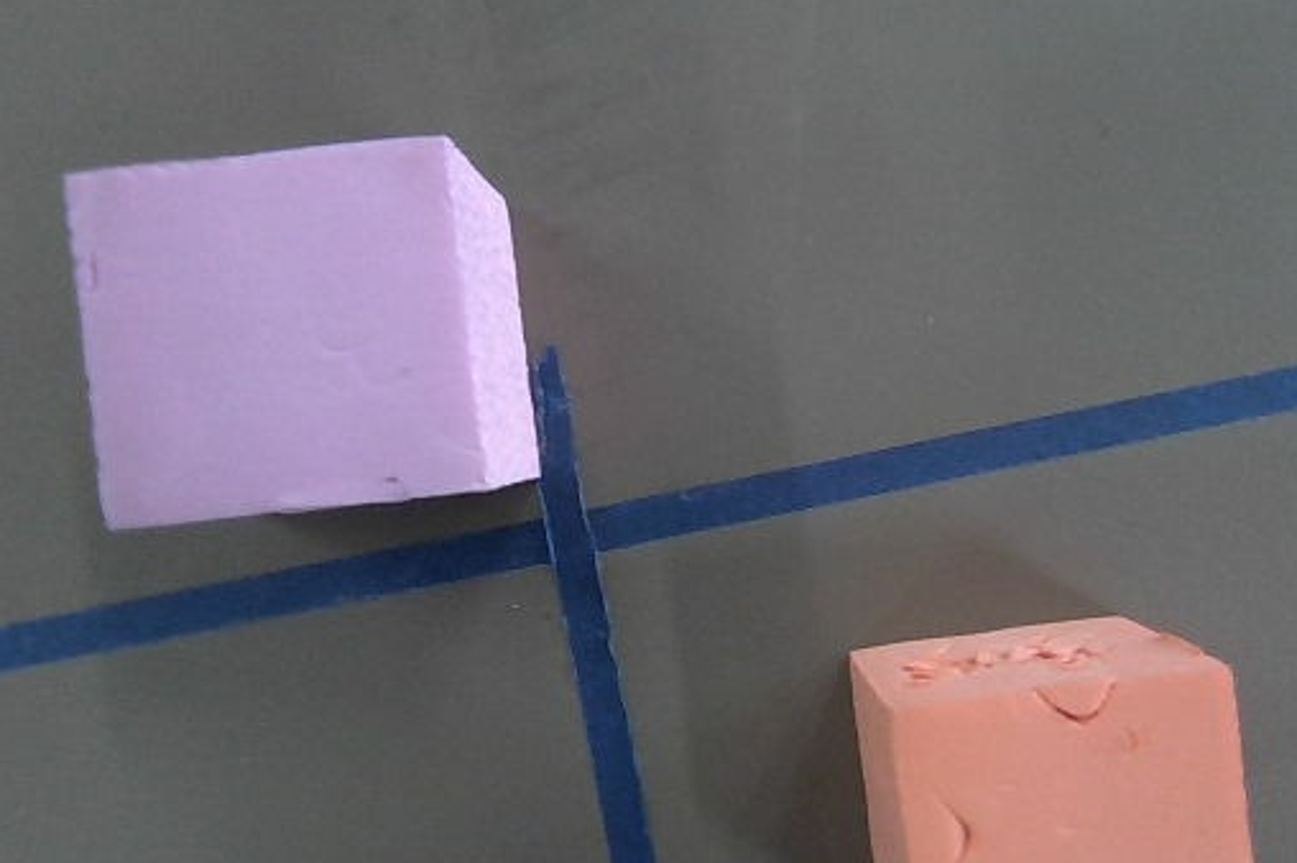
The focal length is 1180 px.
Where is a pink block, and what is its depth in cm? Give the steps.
Pixel: (307, 335)
Edges: (283, 152), (320, 505)
Size in the image = √((320 − 283)² + (505 − 152)²) = 355 px
Real size ≈ 5.8 cm
Distance = focal length × real size / size in the image = 1180 × 5.8 / 355 = 19.3 cm
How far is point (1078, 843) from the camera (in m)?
0.205
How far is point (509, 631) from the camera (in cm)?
25.6
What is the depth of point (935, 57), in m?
0.262
